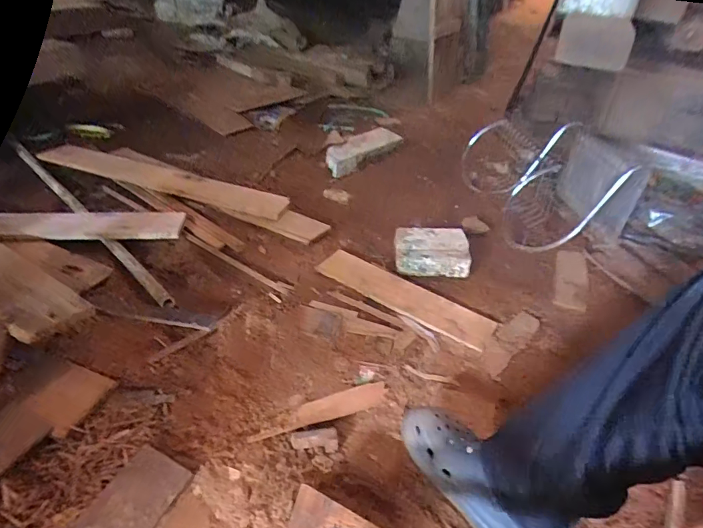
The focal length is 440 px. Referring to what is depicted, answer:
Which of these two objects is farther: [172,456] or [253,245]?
[253,245]

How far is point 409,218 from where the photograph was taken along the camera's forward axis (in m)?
1.391

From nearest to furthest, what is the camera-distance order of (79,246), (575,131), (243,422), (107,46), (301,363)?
(243,422), (301,363), (79,246), (575,131), (107,46)

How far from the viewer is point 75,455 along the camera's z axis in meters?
0.630

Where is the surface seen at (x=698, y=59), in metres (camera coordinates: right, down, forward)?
(1.300, -0.766, 1.638)

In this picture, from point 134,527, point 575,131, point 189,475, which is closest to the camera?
point 134,527

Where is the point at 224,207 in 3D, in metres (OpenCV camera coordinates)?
(-0.344, -0.154, 1.182)

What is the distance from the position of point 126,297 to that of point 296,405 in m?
0.441

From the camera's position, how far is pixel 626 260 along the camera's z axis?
118.1 cm

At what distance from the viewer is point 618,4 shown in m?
1.136

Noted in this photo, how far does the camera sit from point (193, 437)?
2.204 ft

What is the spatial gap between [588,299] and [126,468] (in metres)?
1.013

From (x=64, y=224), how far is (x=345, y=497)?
0.934 metres

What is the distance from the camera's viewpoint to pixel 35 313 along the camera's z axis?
738mm

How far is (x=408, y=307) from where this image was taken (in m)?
0.929

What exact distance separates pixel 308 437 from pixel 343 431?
0.198 feet

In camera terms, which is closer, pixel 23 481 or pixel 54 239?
pixel 23 481

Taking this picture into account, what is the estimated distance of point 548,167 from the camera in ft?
3.420

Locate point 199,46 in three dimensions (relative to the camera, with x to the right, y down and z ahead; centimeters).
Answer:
(-89.1, -127.3, 256.1)

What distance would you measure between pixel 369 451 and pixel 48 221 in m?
0.957

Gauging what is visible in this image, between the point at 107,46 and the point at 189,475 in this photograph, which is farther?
the point at 107,46

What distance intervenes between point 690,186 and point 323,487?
1.584 metres

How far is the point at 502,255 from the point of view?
1.118 metres
